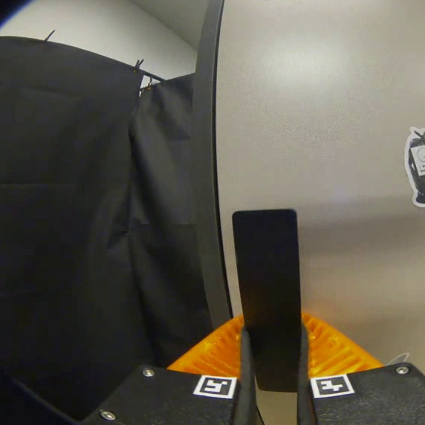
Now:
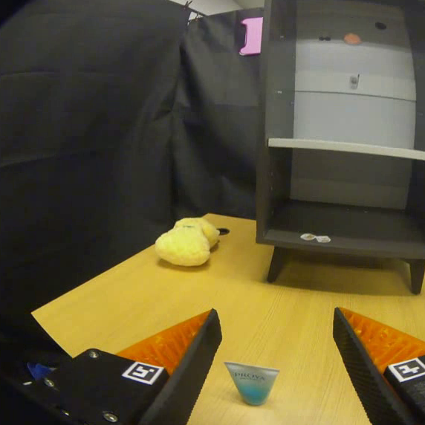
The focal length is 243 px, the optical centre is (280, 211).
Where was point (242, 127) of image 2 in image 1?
[196, 239]
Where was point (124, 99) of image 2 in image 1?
[85, 210]
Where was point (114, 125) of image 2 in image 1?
[80, 237]
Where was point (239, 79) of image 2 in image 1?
[189, 187]
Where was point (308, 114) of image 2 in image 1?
hidden
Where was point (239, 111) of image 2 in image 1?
[192, 222]
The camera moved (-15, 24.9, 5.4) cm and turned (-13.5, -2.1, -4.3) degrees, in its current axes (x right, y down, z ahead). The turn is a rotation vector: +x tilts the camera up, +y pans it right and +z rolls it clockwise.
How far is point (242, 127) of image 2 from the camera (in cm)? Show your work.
Same point in image 1: (196, 239)
Lens distortion: too large to triangulate
Depth ≈ 85.8 cm
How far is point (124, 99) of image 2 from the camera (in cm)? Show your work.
Same point in image 1: (85, 210)
Lens distortion: too large to triangulate
Depth ≈ 69.1 cm
